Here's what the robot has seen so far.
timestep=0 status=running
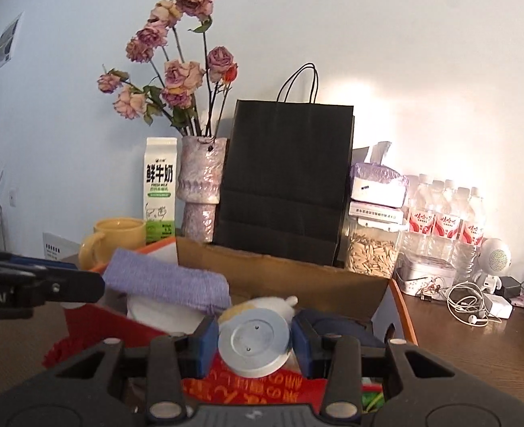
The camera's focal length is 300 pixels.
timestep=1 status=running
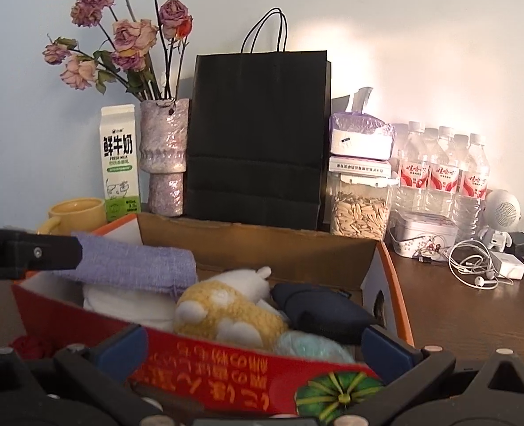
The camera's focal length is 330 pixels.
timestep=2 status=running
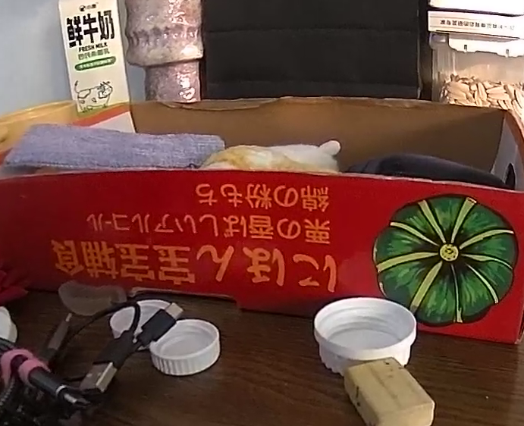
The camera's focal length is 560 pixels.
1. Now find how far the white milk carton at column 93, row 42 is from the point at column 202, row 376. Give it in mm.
Just about 562 mm.
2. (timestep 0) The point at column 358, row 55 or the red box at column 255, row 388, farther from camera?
That's the point at column 358, row 55.
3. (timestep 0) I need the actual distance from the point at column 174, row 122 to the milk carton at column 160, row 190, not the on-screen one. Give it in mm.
Just about 159 mm.
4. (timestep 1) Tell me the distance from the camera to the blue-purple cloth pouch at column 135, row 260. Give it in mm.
Roughly 311 mm.
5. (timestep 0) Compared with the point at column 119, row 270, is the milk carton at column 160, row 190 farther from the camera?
Yes.
